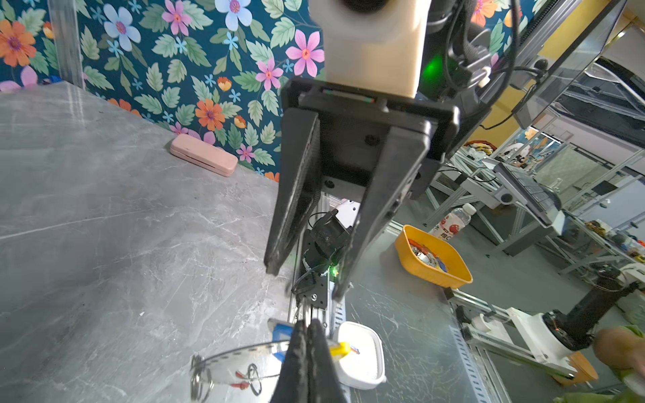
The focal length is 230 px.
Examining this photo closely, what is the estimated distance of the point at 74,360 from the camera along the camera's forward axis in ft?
0.910

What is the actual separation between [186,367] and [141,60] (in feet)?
2.327

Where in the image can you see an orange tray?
[432,258]

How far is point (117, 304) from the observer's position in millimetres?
333

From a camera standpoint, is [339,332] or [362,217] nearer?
[362,217]

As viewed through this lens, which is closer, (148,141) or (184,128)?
(148,141)

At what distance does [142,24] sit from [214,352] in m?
0.726

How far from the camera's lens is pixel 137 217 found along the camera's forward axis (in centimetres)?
43.6

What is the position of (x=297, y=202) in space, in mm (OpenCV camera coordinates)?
(-6, -1, 120)

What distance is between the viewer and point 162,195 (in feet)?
1.620

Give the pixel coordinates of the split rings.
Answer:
(201, 378)

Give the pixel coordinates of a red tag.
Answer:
[240,380]

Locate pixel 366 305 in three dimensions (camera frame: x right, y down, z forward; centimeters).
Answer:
(13.6, 23.0, 54.3)

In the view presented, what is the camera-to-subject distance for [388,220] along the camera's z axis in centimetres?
14.3

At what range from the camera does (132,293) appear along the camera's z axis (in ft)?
1.149

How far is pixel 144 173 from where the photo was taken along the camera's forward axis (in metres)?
0.514

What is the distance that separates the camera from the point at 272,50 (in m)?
0.579

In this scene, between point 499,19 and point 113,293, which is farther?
point 499,19

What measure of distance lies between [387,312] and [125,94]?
92.6cm

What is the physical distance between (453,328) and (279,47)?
0.850 meters
